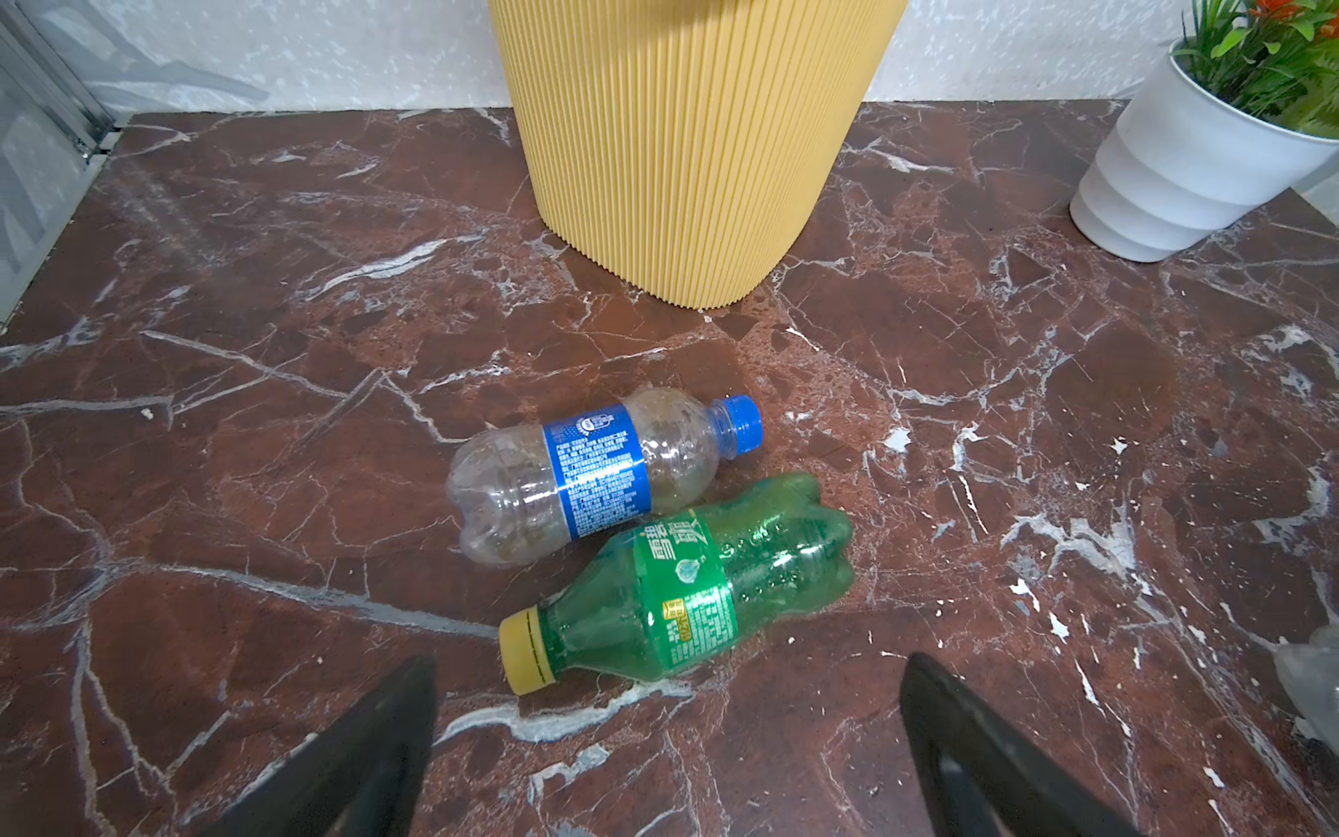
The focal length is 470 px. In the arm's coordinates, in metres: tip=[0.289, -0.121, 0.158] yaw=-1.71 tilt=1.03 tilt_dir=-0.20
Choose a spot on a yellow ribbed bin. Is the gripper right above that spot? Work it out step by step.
Yellow ribbed bin: at (685, 106)
Where the gripper would land: (633, 716)
Gap right in the image ≈ 0.013 m
Gap up in the image ≈ 0.229 m
Image right, in the arm's axes = (cos(yaw), sin(yaw)) = (cos(-1.71), sin(-1.71)) = (-0.139, -0.990)
Image up, in the arm's axes = (-sin(yaw), cos(yaw)) = (0.990, -0.139)
Move = gap right · image right + gap up · image up = 0.013 · (-0.139, -0.990) + 0.229 · (0.990, -0.139) = (0.225, -0.045) m
New position = tip + move = (0.289, -0.121) + (0.225, -0.045) = (0.514, -0.166) m
Length of the move = √(0.225² + (-0.045)²) = 0.229 m
Lined up (within 0.02 m)? 0.229 ≥ 0.02, so no
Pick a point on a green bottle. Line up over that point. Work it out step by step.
Green bottle: at (690, 579)
Where the gripper would land: (633, 716)
Gap right in the image ≈ 0.020 m
Gap up in the image ≈ 0.043 m
Image right, in the arm's axes = (cos(yaw), sin(yaw)) = (cos(-1.71), sin(-1.71)) = (-0.139, -0.990)
Image up, in the arm's axes = (-sin(yaw), cos(yaw)) = (0.990, -0.139)
Move = gap right · image right + gap up · image up = 0.020 · (-0.139, -0.990) + 0.043 · (0.990, -0.139) = (0.040, -0.026) m
New position = tip + move = (0.289, -0.121) + (0.040, -0.026) = (0.329, -0.147) m
Length of the move = √(0.040² + (-0.026)²) = 0.048 m
Already lined up (within 0.02 m)? 0.048 ≥ 0.02, so no
